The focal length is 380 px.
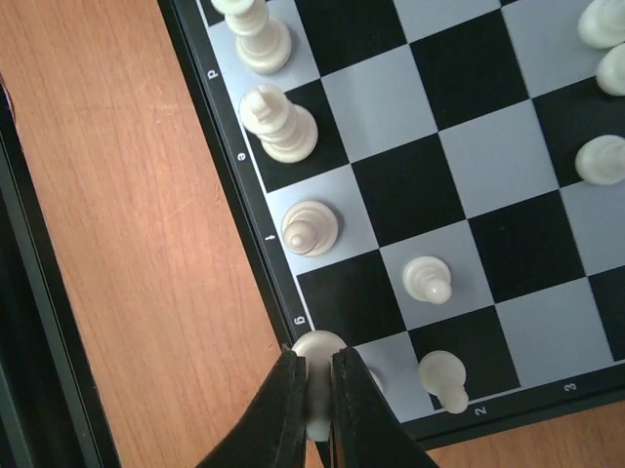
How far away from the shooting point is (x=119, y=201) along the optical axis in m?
0.16

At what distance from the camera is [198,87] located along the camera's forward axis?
13.9 cm

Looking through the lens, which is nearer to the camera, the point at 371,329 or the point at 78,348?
the point at 371,329

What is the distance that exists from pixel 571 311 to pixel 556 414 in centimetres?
3.8

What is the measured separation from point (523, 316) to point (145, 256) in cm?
15.0

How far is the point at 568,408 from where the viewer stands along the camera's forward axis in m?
0.13

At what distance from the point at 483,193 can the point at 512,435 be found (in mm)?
100

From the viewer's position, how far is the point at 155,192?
0.16 m

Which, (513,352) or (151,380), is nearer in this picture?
(513,352)

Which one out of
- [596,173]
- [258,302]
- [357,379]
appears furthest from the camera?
[258,302]

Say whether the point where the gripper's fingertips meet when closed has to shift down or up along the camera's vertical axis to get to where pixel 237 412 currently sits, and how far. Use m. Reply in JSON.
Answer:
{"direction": "down", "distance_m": 0.044}

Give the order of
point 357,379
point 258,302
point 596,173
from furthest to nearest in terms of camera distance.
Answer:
1. point 258,302
2. point 596,173
3. point 357,379

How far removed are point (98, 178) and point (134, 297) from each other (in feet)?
0.18

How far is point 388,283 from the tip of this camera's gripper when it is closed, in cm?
5.1

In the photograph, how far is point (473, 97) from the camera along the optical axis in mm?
128

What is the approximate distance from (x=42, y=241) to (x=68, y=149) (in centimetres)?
4.9

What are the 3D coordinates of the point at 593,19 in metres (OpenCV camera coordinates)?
(0.086, -0.066, 0.117)

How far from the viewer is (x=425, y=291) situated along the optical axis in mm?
115

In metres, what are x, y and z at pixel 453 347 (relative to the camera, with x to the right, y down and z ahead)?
(0.050, 0.041, 0.136)

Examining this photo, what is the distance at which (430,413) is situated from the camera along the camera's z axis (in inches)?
5.47

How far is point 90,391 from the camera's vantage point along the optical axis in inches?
6.91

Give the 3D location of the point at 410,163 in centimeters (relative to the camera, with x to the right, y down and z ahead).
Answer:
(3.4, -2.4, 13.2)

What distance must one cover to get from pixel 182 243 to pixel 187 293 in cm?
2.2

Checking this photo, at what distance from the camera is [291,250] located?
0.10m

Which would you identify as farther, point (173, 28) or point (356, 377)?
point (173, 28)

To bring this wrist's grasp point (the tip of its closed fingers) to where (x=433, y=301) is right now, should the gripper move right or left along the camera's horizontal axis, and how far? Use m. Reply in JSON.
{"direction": "right", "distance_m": 0.035}

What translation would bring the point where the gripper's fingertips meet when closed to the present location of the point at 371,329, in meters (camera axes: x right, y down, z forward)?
(0.020, 0.001, 0.043)
